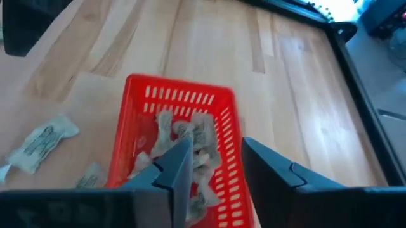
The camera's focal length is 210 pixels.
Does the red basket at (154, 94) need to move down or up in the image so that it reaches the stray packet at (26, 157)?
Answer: down
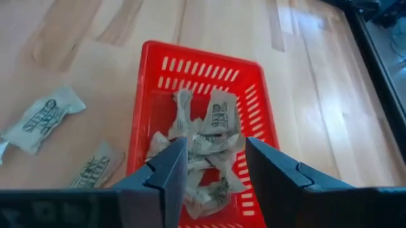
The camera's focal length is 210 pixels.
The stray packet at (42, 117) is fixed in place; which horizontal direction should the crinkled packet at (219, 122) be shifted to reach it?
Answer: left
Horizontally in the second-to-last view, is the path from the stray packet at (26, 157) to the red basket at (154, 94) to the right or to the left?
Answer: right
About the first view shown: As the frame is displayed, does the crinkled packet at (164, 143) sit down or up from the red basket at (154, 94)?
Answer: down
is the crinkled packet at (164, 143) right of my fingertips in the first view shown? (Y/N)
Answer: N
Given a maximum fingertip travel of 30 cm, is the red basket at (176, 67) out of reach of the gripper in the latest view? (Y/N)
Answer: N
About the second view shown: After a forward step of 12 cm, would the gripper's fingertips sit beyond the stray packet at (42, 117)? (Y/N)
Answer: Y
